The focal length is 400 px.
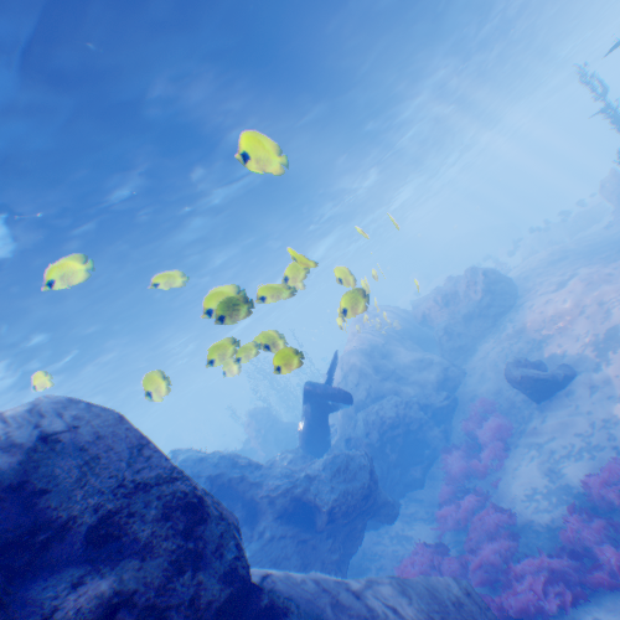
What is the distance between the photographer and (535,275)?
66.5ft

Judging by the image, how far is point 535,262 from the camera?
2231 cm

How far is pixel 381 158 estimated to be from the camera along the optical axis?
89.1 ft

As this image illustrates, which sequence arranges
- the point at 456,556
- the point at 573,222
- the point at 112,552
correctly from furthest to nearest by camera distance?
the point at 573,222 → the point at 456,556 → the point at 112,552

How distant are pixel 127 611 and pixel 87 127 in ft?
35.8

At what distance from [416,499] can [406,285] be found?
50.5m

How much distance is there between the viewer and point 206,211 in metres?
18.3

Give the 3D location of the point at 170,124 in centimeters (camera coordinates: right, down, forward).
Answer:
(-401, -536, 1251)

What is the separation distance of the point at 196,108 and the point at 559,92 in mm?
54409

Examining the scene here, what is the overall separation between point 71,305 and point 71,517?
52.3 feet

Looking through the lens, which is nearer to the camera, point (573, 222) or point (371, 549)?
point (371, 549)

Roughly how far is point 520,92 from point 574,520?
39196 millimetres

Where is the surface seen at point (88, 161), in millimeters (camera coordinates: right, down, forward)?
(-5978, -3981, 11782)

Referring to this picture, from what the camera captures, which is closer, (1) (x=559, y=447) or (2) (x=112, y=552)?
(2) (x=112, y=552)

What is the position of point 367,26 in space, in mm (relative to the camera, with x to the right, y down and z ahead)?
(2075, -9695, 14401)

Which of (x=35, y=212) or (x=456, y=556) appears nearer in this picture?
(x=456, y=556)

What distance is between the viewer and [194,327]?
33650 mm

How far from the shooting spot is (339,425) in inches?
717

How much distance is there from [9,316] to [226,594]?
15504 mm

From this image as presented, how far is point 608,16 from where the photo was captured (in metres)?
33.3

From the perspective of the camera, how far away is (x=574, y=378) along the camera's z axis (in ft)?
39.7

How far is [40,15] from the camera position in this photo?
8.17 m

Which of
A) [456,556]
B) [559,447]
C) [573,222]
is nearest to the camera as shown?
[456,556]
